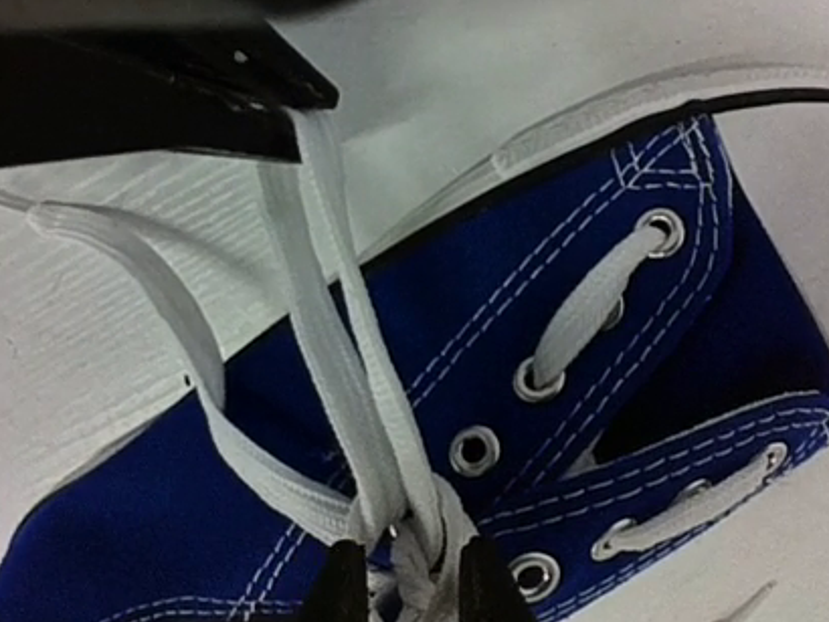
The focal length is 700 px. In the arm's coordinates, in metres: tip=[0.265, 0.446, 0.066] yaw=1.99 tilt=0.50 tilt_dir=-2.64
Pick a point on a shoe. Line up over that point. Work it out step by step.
Shoe: pixel (666, 295)
Going straight down, the gripper lands at: (433, 525)
Offset right in the image ~ 0.041 m
Offset up in the image ~ 0.036 m
Image right, in the arm's axes = (cos(yaw), sin(yaw)) = (cos(1.99), sin(1.99)) = (-0.407, 0.913)
Image up, in the arm's axes = (-sin(yaw), cos(yaw)) = (-0.913, -0.407)
Move = offset right * image right + offset up * image up = 0.041 * (-0.407, 0.913) + 0.036 * (-0.913, -0.407) = (-0.050, 0.023) m
Goal = tip + move = (0.265, 0.446) + (-0.050, 0.023) = (0.215, 0.469) m
Length of the move = sqrt((-0.050)**2 + 0.023**2) = 0.055 m
Already lined up (within 0.02 m)? 0.055 >= 0.02, so no
